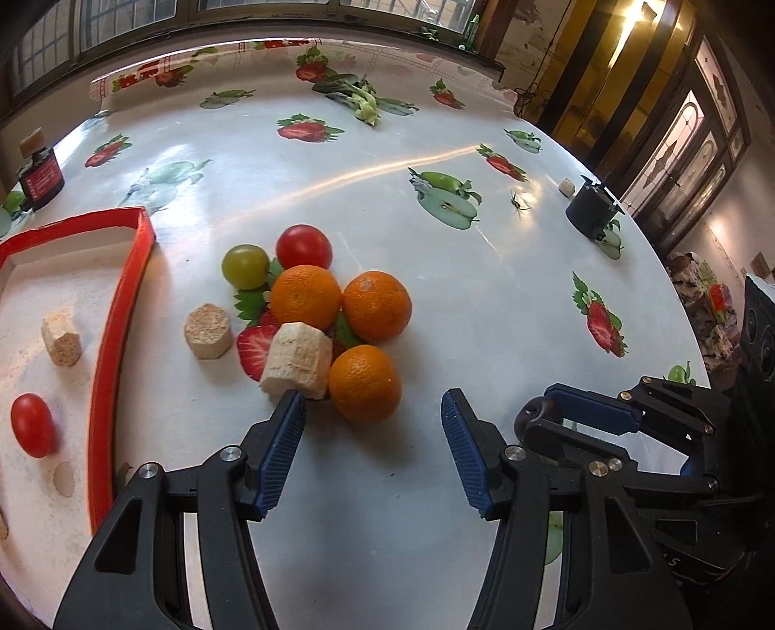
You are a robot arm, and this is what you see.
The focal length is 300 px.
Q: From the camera's view, which of the two is not the rightmost: the beige cut chunk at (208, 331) or the small orange at (364, 381)? Answer in JSON.
A: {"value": "the beige cut chunk"}
Q: Would the right arm have the shorter reach to the beige cut chunk, if arms stood at the photo's left and right edges? Answer in JSON.
A: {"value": "no"}
